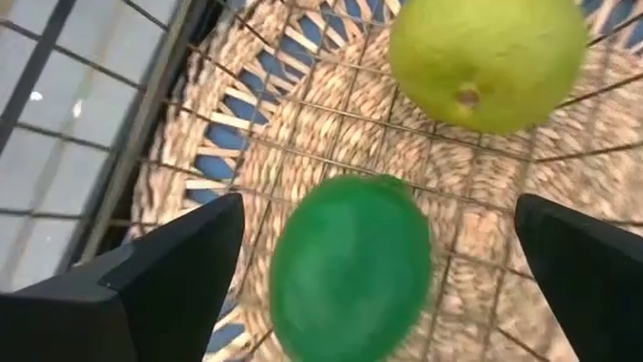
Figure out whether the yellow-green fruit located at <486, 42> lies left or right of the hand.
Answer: right
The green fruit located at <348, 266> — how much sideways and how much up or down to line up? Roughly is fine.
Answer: 9 mm left / 39 mm down
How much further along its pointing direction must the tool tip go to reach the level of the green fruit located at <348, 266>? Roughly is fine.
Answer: 30 mm
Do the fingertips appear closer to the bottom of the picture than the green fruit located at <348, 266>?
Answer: no
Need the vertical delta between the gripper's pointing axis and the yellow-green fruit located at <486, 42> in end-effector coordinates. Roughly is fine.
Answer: 43 mm up
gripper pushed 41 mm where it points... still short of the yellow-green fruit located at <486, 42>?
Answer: yes
